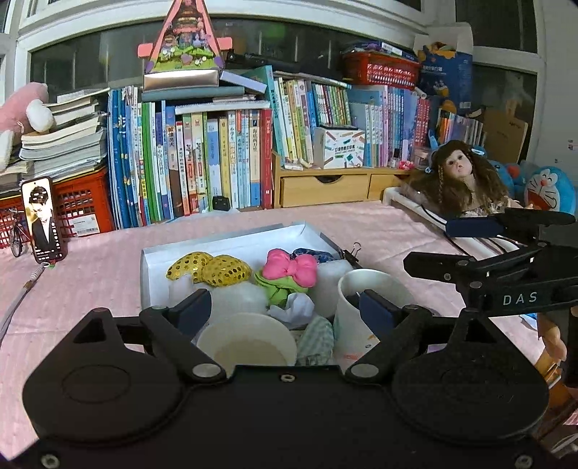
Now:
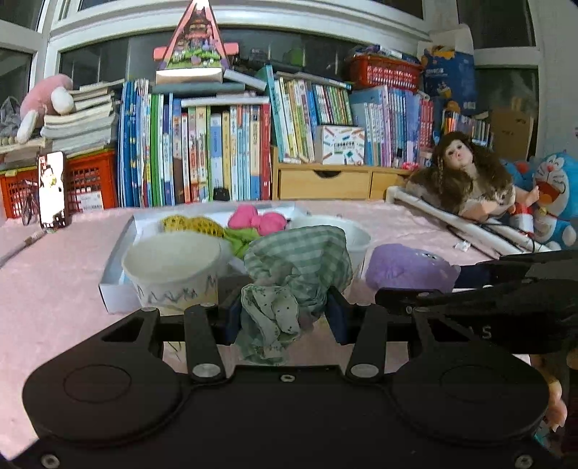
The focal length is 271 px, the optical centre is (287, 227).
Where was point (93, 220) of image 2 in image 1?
[92, 248]
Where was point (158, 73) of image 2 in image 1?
[147, 76]
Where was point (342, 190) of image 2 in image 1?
[342, 194]
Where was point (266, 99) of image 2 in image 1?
[267, 104]
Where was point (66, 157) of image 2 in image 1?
[52, 182]
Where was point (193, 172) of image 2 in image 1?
[191, 183]
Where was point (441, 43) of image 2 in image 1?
[441, 40]
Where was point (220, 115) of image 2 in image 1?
[217, 121]
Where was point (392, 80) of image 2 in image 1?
[392, 78]
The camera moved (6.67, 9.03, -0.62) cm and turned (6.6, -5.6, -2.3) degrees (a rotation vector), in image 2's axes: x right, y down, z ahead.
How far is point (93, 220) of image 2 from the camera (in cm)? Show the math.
Match in image 1: (92, 248)
Lens distortion: too large to triangulate
Depth: about 45.7 cm
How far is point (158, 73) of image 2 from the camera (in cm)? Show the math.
Match in image 1: (147, 76)
Lens distortion: too large to triangulate
Depth: about 49.1 cm
